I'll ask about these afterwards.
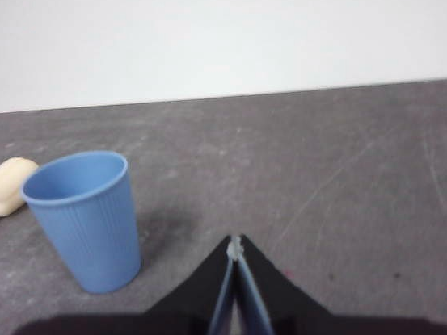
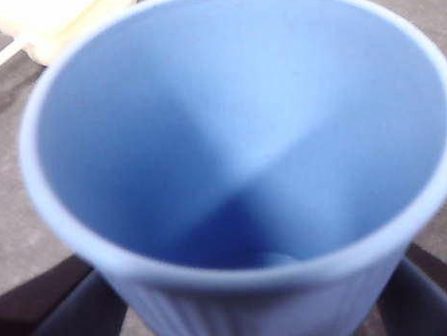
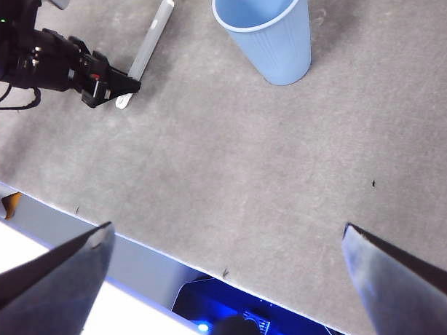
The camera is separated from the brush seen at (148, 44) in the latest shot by four hundred fifty-three millimetres.
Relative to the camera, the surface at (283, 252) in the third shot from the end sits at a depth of three hundred thirty-four millimetres.
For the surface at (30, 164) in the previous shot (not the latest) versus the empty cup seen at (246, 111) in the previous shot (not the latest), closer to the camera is the surface at (30, 164) in the previous shot (not the latest).
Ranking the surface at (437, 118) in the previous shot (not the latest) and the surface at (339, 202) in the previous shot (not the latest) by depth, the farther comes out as the surface at (339, 202) in the previous shot (not the latest).
